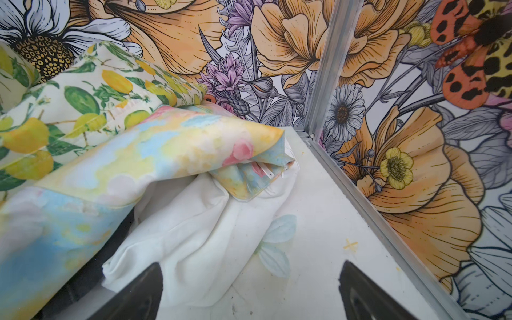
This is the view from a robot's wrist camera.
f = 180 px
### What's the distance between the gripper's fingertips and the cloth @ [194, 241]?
9.5 cm.

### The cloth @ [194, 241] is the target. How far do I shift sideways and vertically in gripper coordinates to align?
Left: 5.3 cm, down: 4.7 cm.

